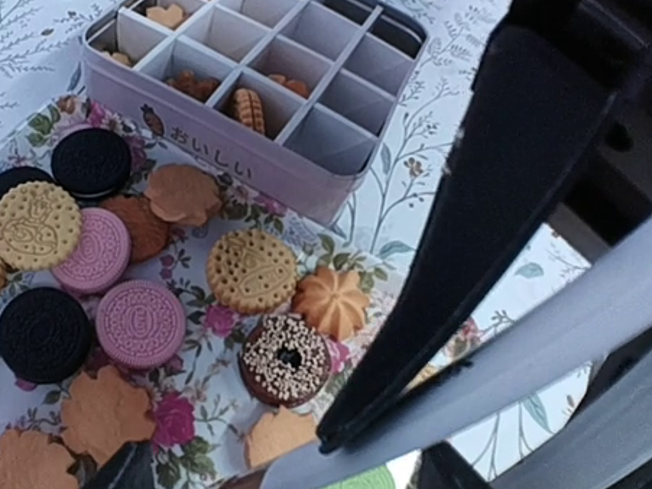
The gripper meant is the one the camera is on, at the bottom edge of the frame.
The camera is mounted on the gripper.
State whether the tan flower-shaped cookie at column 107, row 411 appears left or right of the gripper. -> With the gripper as reference, the tan flower-shaped cookie at column 107, row 411 sits to the left.
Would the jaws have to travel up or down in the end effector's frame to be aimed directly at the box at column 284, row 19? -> For pointing at the box at column 284, row 19, the required vertical shift in the gripper's own frame is up.
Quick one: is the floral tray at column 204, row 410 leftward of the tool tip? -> yes
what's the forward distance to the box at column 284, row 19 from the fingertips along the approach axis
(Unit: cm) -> The axial distance from the jaws to the box at column 284, row 19 is 27.0 cm.
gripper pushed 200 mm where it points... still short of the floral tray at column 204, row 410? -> no
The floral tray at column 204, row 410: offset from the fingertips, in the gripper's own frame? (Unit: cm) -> In the end effector's frame, the offset from the fingertips to the floral tray at column 204, row 410 is 3.9 cm left, 9.0 cm down and 9.7 cm forward.
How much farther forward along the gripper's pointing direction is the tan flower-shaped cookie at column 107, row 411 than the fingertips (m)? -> The tan flower-shaped cookie at column 107, row 411 lies ahead of the gripper tips, along the gripper axis, by 0.077 m.
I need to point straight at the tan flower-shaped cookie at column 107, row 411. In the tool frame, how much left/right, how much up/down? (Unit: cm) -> The alignment correction needed for the tan flower-shaped cookie at column 107, row 411 in the gripper frame is 7.8 cm left and 7.3 cm down.
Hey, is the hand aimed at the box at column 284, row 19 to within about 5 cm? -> no
